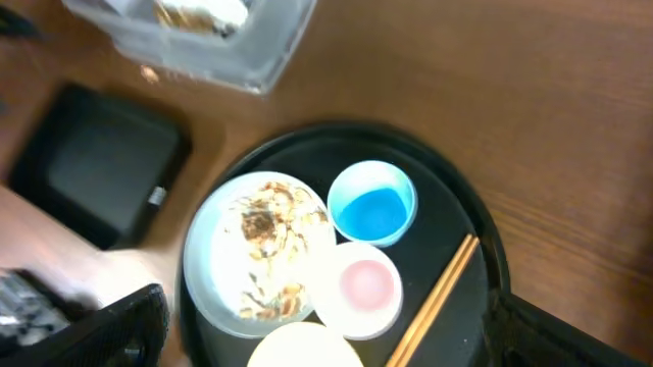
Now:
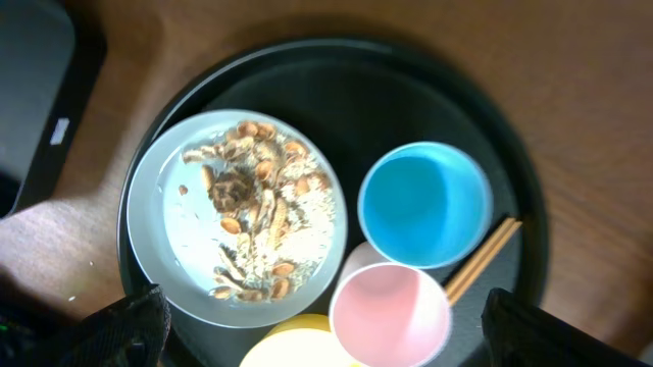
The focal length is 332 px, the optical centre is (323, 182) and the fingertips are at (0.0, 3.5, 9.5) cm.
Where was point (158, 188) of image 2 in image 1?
[209, 229]
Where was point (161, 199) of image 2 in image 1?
[210, 237]
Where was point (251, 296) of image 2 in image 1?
[267, 313]
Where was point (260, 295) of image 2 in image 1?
[274, 312]
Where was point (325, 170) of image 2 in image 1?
[323, 209]
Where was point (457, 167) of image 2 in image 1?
[403, 186]
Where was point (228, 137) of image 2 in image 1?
[257, 190]
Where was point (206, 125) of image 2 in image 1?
[244, 184]
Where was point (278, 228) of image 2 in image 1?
[288, 253]
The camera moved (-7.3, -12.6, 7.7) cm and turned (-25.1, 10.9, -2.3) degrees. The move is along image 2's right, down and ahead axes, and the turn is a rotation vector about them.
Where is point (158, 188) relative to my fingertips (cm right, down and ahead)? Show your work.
Same point in image 1: (209, 229)
Lens distortion: small
With the camera's turn undone = (209, 229) rotated by (25.1, -10.9, 2.3) degrees = (126, 70)
Parallax in y = 70 - 188 = -118 px
Pixels from centre = 70 - 182 = -112 px
Depth = (focal length * move down - pixels from centre * move ahead) / parallax = (332 * (-12.6) - (-112) * 7.7) / (-118) = (-4183.2 - (-862.4)) / (-118) = -3320.8 / (-118) = 28.1 cm
Right of the camera = (x - centre x) * depth / focal length = (158 - 323) * 28.1 / 332 = -14.0 cm
Down from the camera = (y - centre y) * depth / focal length = (188 - 182) * 28.1 / 332 = 0.5 cm
From the fingertips = (right, down, depth) - fingertips = (-14.0, 0.5, 28.1) - (0.0, 3.5, 9.5) = (-14.0, -3.0, 18.6) cm
Between the fingers? no
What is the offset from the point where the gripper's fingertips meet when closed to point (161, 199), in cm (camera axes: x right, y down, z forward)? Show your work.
Same point in image 1: (210, 237)
Lens distortion: small
With the camera's turn undone = (210, 237) rotated by (25.1, -10.9, 2.3) degrees = (129, 80)
Parallax in y = 80 - 199 = -119 px
Pixels from centre = 80 - 182 = -102 px
Depth = (focal length * move down - pixels from centre * move ahead) / parallax = (332 * (-12.6) - (-102) * 7.7) / (-119) = (-4183.2 - (-785.4)) / (-119) = -3397.8 / (-119) = 28.6 cm
Right of the camera = (x - centre x) * depth / focal length = (161 - 323) * 28.6 / 332 = -14.0 cm
Down from the camera = (y - centre y) * depth / focal length = (199 - 182) * 28.6 / 332 = 1.5 cm
From the fingertips = (right, down, depth) - fingertips = (-14.0, 1.5, 28.6) - (0.0, 3.5, 9.5) = (-14.0, -2.0, 19.1) cm
Between the fingers? no
